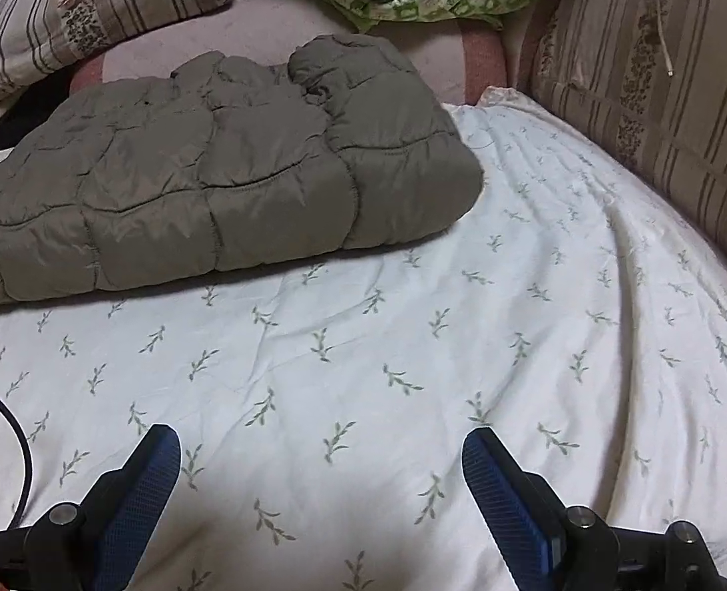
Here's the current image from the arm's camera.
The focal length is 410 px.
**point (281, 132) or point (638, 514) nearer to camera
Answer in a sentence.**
Of the two, point (281, 132) and point (638, 514), the one nearest the camera is point (638, 514).

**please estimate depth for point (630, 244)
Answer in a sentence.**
Point (630, 244) sits 31.5cm from the camera.

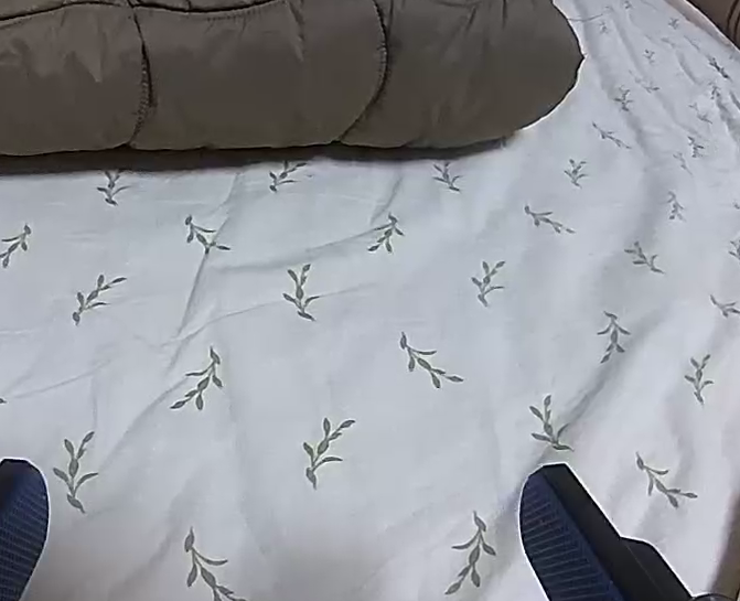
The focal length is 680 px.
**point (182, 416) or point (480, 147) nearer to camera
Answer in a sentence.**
Of the two, point (182, 416) and point (480, 147), the one nearest the camera is point (182, 416).

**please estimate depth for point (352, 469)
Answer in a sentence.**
Point (352, 469) sits 21.0cm from the camera.

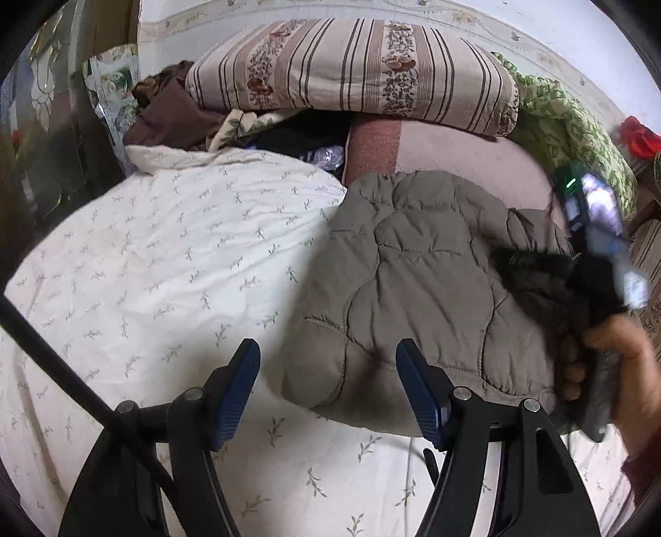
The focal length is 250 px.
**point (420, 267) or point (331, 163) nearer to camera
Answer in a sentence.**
Of the two, point (420, 267) and point (331, 163), the one nearest the camera is point (420, 267).

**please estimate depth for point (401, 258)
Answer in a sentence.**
Point (401, 258) sits 18.7cm from the camera.

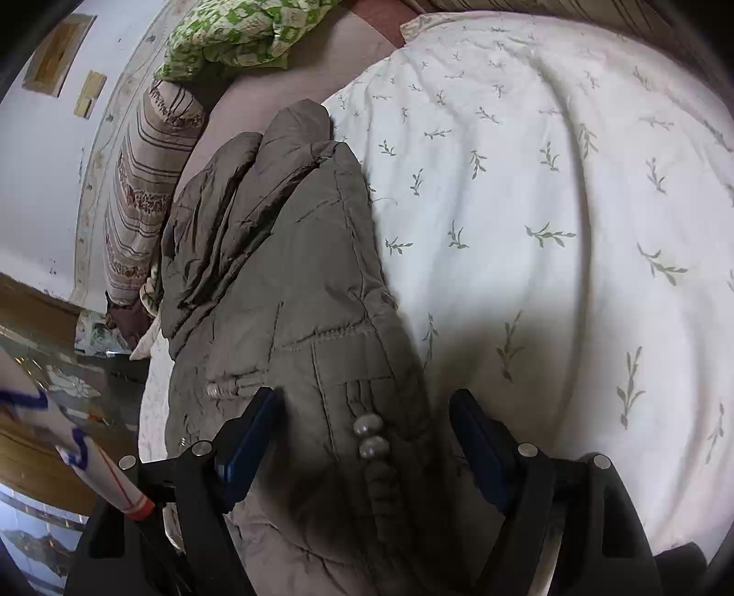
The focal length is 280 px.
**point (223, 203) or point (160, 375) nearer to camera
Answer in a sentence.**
Of the two, point (223, 203) and point (160, 375), the one nearest the camera is point (223, 203).

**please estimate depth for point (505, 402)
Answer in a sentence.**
Point (505, 402) sits 10.0cm from the camera.

